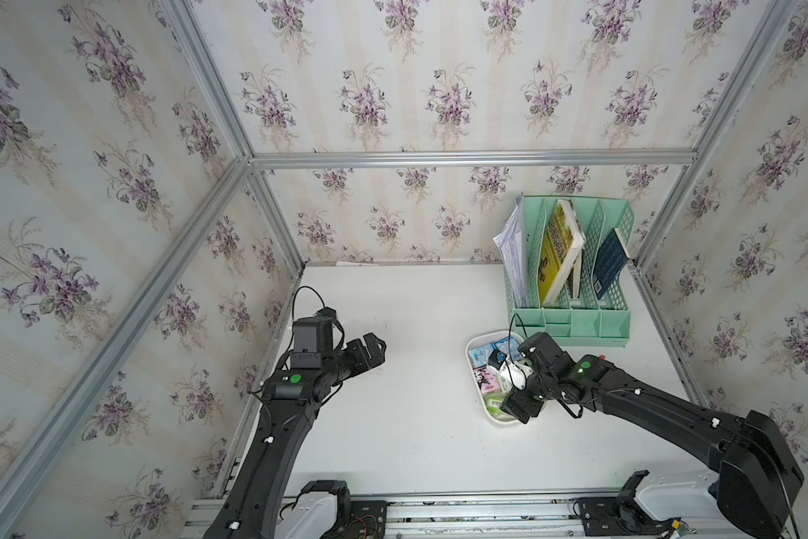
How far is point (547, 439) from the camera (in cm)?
85.9
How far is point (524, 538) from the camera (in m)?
0.734
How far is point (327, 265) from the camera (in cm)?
125.1
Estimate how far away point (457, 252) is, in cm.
124.1
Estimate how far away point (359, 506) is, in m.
0.757
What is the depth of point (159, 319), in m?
0.701
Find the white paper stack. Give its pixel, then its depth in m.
(510, 239), 0.879 m
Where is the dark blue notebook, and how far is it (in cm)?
(612, 257), 106.1 cm
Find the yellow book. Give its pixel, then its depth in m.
(564, 239), 0.961 m
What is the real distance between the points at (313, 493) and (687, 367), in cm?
101.5
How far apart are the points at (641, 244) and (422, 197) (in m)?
0.751
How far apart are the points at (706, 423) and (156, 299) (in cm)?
88.9
